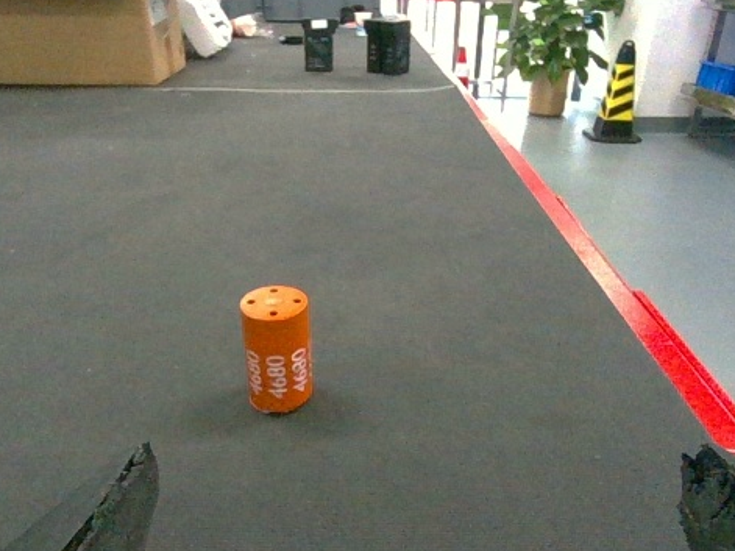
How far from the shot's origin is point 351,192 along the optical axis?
84.3 centimetres

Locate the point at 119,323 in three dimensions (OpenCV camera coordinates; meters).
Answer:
(-0.212, 0.042, 0.527)

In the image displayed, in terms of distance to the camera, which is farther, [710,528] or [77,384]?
[77,384]

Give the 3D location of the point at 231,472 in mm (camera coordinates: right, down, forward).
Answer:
(-83, 120, 373)

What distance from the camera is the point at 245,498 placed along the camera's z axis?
13.96 inches

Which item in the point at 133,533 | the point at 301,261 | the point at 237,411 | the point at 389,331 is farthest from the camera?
the point at 301,261

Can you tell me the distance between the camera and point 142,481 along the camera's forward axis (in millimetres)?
92

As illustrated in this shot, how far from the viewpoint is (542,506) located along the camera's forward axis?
0.354 metres

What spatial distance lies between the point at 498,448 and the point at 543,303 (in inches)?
8.28

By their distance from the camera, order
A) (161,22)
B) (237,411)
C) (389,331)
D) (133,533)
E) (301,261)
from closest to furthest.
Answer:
(133,533), (237,411), (389,331), (301,261), (161,22)

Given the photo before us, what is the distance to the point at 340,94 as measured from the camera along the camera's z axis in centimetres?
142.0

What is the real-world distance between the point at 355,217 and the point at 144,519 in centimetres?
67.6

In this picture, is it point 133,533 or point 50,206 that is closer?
point 133,533

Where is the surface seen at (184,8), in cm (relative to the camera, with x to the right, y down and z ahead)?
(-53.9, -78.7, 184.2)

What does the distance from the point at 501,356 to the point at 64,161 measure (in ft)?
2.521

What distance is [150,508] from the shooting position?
0.098 metres

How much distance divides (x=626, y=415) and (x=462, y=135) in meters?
0.750

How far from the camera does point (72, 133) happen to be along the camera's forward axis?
1.101m

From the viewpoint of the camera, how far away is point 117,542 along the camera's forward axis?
8.3cm

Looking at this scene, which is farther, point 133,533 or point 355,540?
point 355,540

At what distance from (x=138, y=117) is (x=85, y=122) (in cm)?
9.7

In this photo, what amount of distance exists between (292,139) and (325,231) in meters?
0.405

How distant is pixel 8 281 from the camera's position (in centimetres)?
59.4
